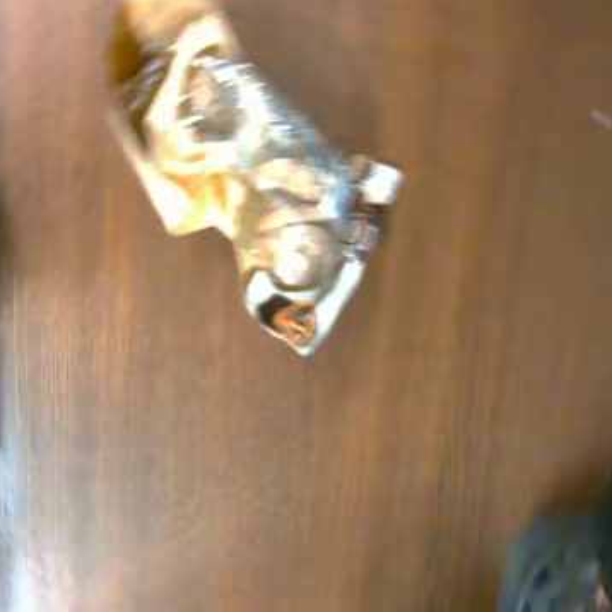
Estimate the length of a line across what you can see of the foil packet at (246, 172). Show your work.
Actual size ~ 17.6 cm
Edges: (111, 50), (362, 277)
Apparent size = sqrt((362 - 111)**2 + (277 - 50)**2) = 338 px
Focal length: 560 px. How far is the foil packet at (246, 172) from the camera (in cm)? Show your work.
Depth = focal length * actual size / apparent size = 560 * 17.6 / 338 = 29.2 cm
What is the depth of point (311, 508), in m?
0.398
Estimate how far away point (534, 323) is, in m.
0.401
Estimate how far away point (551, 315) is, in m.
0.402
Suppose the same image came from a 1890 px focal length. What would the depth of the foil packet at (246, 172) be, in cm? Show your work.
Depth = focal length * actual size / apparent size = 1890 * 17.6 / 338 = 98.4 cm
